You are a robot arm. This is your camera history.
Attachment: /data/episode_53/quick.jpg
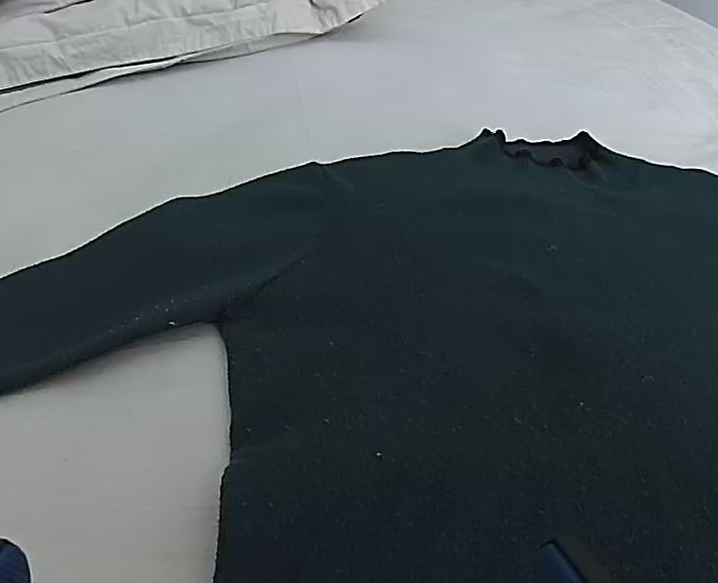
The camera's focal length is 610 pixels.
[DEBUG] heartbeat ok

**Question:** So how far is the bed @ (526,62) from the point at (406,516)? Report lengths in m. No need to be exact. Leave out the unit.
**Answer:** 0.66

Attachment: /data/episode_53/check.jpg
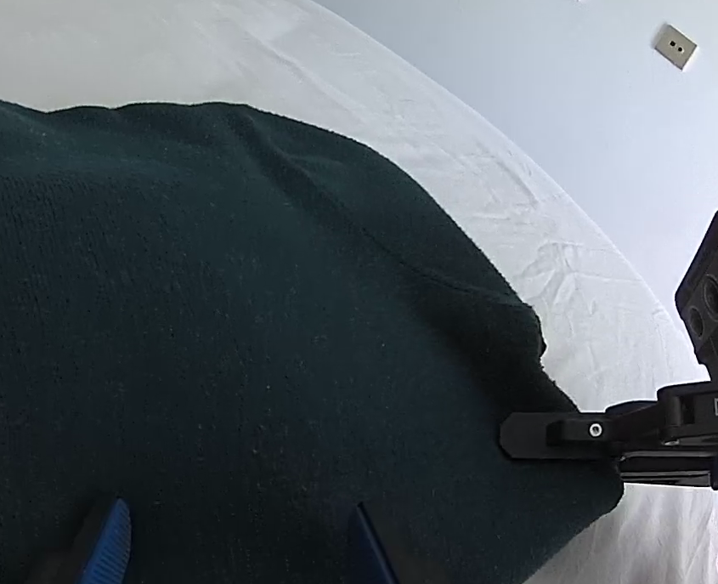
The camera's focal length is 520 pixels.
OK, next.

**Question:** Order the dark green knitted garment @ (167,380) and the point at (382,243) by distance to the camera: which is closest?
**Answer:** dark green knitted garment @ (167,380)

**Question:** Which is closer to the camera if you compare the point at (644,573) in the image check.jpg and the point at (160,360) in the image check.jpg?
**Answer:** point at (160,360) in the image check.jpg

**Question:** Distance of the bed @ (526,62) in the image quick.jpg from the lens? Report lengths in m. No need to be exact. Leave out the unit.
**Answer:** 0.72

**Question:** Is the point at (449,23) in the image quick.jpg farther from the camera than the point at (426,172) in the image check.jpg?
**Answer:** Yes.

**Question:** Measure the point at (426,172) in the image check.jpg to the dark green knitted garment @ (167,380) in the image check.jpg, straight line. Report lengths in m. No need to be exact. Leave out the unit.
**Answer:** 0.34

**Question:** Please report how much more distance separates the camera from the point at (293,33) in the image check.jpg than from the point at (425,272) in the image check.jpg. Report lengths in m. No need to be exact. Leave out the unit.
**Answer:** 0.37

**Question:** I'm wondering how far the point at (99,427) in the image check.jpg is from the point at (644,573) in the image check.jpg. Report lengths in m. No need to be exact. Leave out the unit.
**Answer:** 0.29

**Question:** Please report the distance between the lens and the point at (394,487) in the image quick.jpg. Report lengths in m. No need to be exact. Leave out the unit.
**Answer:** 0.23

